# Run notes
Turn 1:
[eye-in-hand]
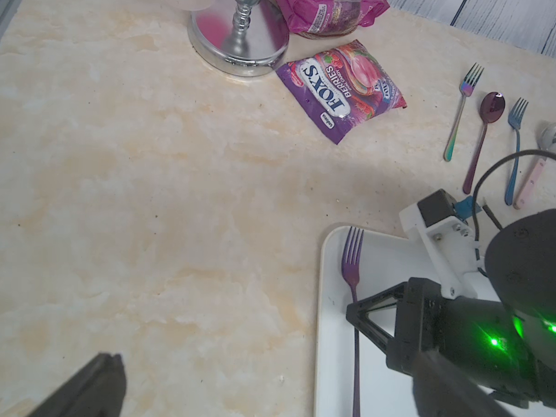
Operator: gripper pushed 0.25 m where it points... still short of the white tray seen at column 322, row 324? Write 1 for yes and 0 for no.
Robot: 0
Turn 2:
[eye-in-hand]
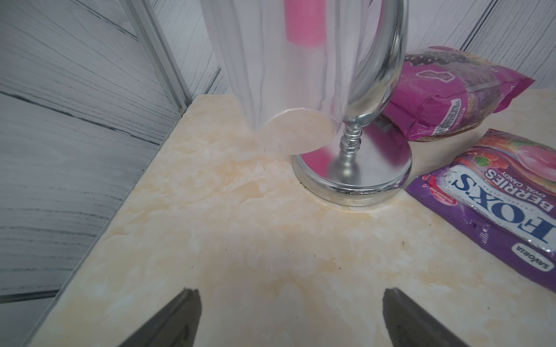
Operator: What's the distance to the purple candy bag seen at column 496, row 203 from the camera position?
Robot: about 0.182 m
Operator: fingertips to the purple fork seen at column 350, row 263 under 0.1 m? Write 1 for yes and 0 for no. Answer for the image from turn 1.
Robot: 0
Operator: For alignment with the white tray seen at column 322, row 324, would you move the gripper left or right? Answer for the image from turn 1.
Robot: right
